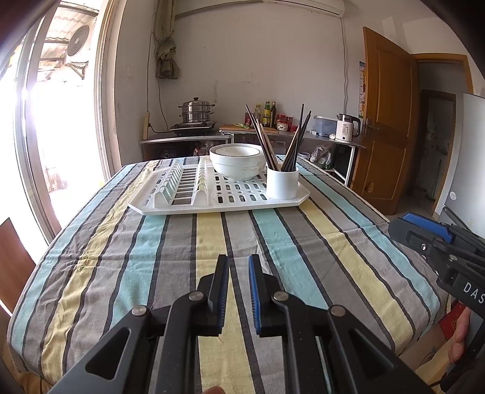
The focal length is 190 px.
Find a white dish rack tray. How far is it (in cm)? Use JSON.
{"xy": [175, 189], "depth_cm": 42.0}
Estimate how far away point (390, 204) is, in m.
1.63
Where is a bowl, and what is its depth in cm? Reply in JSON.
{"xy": [239, 161], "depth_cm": 41.4}
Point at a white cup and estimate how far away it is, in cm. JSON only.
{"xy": [282, 185], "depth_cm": 36.5}
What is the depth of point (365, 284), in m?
0.20
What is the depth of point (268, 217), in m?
0.34
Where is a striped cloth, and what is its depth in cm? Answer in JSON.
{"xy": [329, 249], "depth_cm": 26.5}
